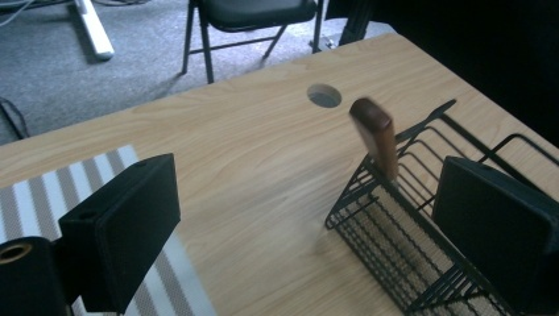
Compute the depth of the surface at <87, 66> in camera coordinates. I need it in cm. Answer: Maybe 121.4 centimetres.
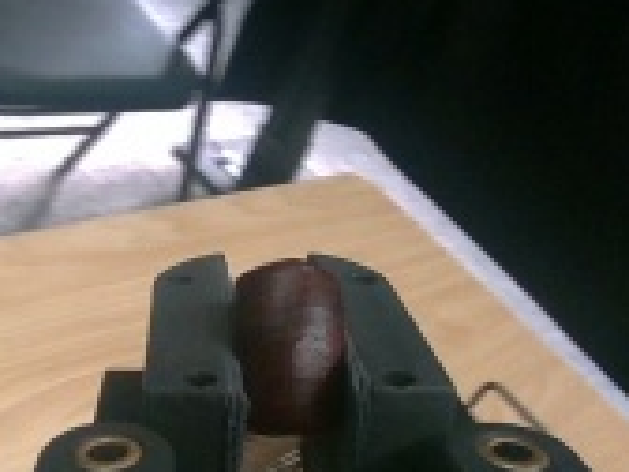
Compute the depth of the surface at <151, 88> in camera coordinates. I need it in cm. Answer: Maybe 110.4 centimetres.
